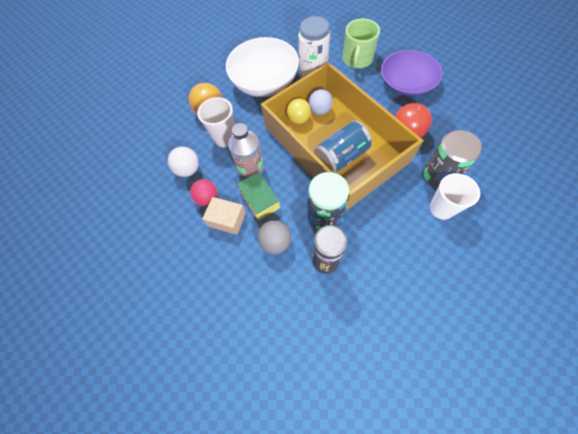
<question>Tell me the distance from the camera to the mug at (360,47).</question>
<answer>Maybe 30.7 inches.</answer>
<question>Between pixel (300,73) and the cup at (456,193), which is nearer the lens?</question>
<answer>Pretty sure it's the cup at (456,193).</answer>
<question>Between the ball at (183,161) and the can at (328,249), which is at greater depth?</question>
<answer>My answer is the ball.</answer>
<question>Between pixel (456,209) and pixel (309,128), which is at greater depth?</question>
<answer>It would be pixel (309,128).</answer>
<question>From this vantage point, how far off is pixel (374,119)?</question>
<answer>Maybe 28.4 inches.</answer>
<question>Estimate the camera's range to pixel (463,26).</question>
<answer>34.6 inches from the camera.</answer>
